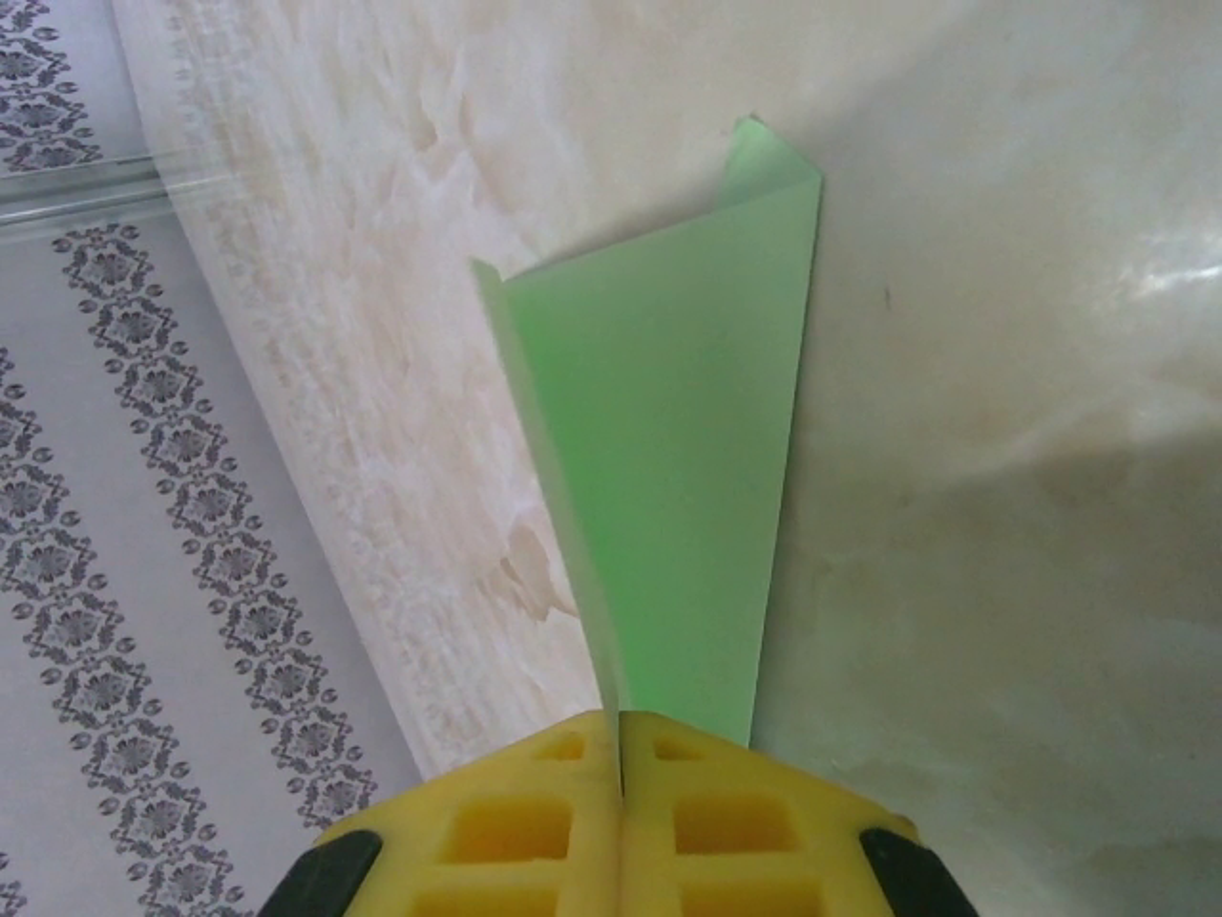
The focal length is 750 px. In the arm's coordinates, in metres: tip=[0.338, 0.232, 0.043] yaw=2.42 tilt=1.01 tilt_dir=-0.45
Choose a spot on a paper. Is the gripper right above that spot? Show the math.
Paper: pixel (669, 459)
Spot straight below the gripper: (806, 634)
Gap right in the picture ≈ -0.022 m
Gap up in the picture ≈ 0.021 m
Picture right, in the arm's axes = (cos(yaw), sin(yaw)) = (cos(2.42), sin(2.42)) = (-0.751, 0.661)
Picture up, in the arm's axes = (-sin(yaw), cos(yaw)) = (-0.661, -0.751)
Move = gap right · picture right + gap up · picture up = -0.022 · (-0.751, 0.661) + 0.021 · (-0.661, -0.751) = (0.003, -0.030) m
New position = tip + move = (0.338, 0.232) + (0.003, -0.030) = (0.341, 0.202) m
Distance to move = √(0.003² + (-0.030)²) = 0.030 m
Lined up (within 0.02 m)? 0.030 ≥ 0.02, so no
